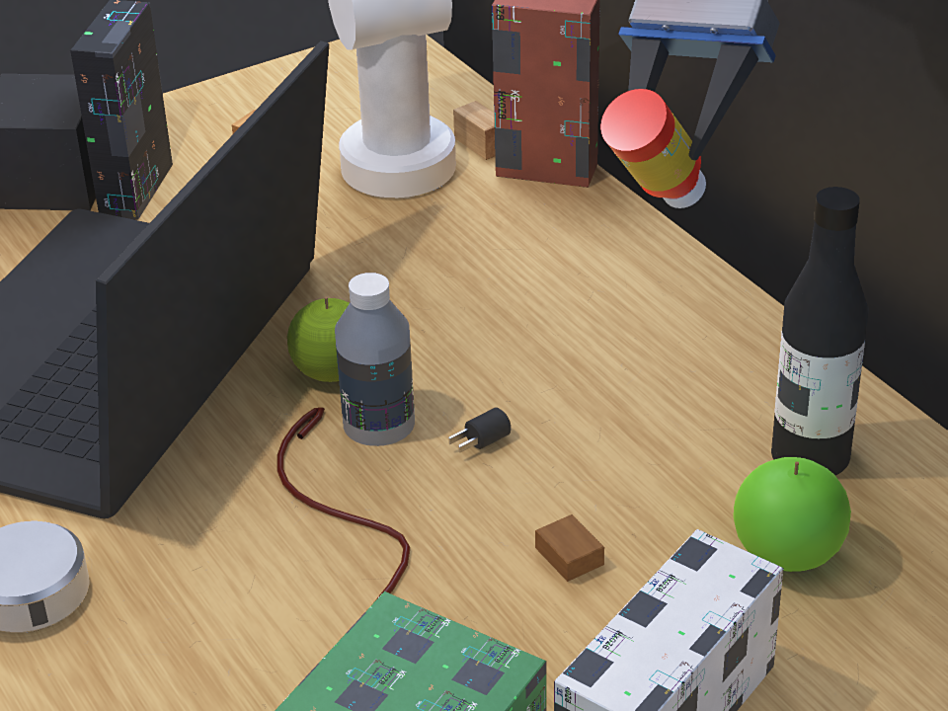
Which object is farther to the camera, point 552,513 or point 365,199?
point 365,199

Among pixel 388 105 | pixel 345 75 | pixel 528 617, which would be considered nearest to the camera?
pixel 528 617

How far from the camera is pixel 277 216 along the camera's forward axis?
1547 mm

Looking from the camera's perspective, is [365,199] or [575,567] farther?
[365,199]

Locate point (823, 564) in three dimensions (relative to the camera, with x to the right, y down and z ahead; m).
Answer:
(0.249, 0.149, 1.360)

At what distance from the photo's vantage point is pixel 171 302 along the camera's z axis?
4.556 feet

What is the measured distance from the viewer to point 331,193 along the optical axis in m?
1.770

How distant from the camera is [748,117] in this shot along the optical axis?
1652 millimetres

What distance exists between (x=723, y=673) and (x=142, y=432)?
1.575 ft

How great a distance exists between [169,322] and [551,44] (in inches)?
18.94

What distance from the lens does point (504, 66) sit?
171.2 centimetres

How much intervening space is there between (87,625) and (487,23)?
90.6 cm

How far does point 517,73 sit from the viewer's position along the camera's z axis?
171.2 centimetres

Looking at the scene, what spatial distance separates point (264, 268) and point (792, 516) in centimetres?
49.7

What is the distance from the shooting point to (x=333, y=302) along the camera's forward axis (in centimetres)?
152.3

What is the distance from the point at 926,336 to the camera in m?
1.542

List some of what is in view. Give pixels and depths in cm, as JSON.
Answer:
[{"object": "bottle", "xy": [654, 147], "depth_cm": 116.1}, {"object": "charger", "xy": [483, 430], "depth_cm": 145.7}]

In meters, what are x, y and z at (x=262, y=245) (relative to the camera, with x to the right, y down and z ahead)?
(-0.171, -0.089, 1.533)
